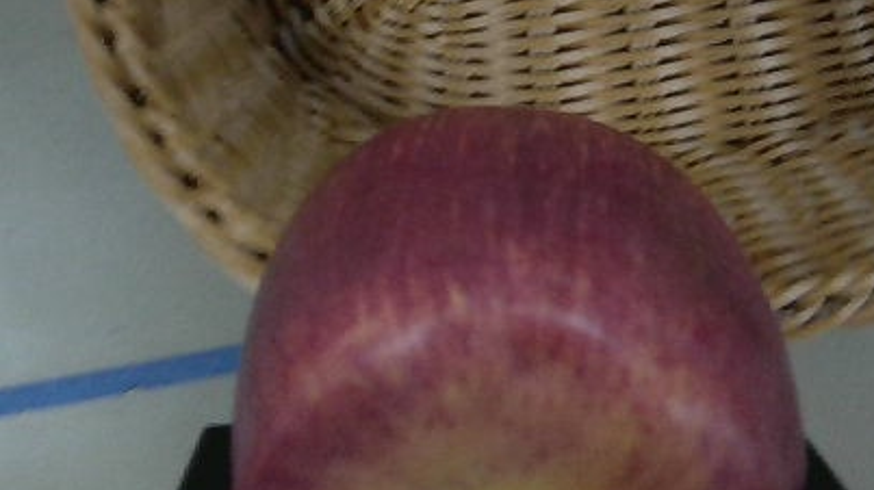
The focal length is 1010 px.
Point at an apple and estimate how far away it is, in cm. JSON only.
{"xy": [517, 408], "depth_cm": 11.1}
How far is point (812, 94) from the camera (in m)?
0.32
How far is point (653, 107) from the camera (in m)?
0.31
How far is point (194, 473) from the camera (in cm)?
13.5
